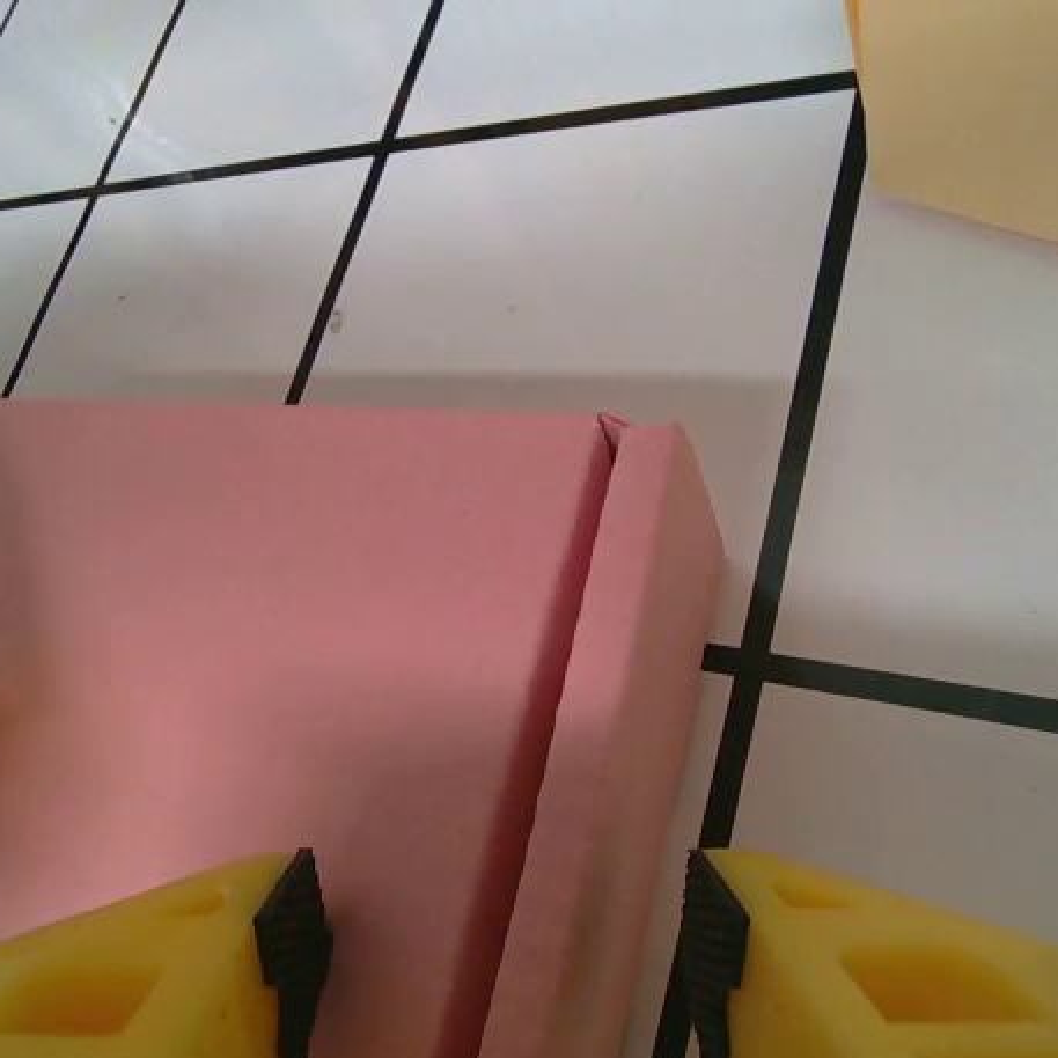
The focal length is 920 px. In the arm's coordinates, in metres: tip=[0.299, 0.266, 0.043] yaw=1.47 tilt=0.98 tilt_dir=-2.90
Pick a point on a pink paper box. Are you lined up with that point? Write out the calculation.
Pink paper box: pixel (359, 635)
Going straight down, the gripper lands at: (501, 903)
Offset right in the image ≈ -0.014 m
Offset up in the image ≈ 0.030 m
Image right, in the arm's axes = (cos(yaw), sin(yaw)) = (cos(1.47), sin(1.47)) = (0.101, 0.995)
Image up, in the arm's axes = (-sin(yaw), cos(yaw)) = (-0.995, 0.101)
Move = offset right * image right + offset up * image up = -0.014 * (0.101, 0.995) + 0.030 * (-0.995, 0.101) = (-0.031, -0.011) m
Goal = tip + move = (0.299, 0.266) + (-0.031, -0.011) = (0.268, 0.255) m
Distance to move = sqrt((-0.031)^2 + (-0.011)^2) = 0.033 m
Lined up (within 0.02 m)? 0.033 >= 0.02, so no
